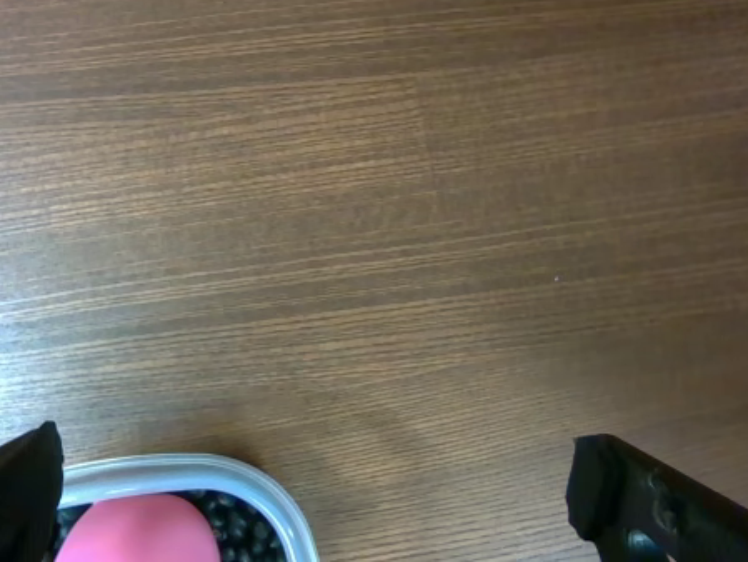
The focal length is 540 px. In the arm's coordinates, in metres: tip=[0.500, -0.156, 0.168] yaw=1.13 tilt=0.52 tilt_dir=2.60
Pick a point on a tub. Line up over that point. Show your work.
Tub: pixel (180, 467)
Spot straight below the gripper: (304, 361)
Error right in the picture ≈ -0.047 m
Error up in the picture ≈ -0.033 m
Picture right, in the arm's axes = (cos(yaw), sin(yaw)) = (cos(1.13), sin(1.13)) = (0.427, 0.904)
Picture up, in the arm's axes = (-sin(yaw), cos(yaw)) = (-0.904, 0.427)
Move = error right × picture right + error up × picture up = -0.047 × (0.427, 0.904) + (-0.033) × (-0.904, 0.427) = (0.010, -0.057) m
Goal = tip + move = (0.500, -0.156) + (0.010, -0.057) = (0.510, -0.213) m
Length of the move = √(0.010² + (-0.057)²) = 0.058 m
Already lined up (within 0.02 m)? 0.058 ≥ 0.02, so no
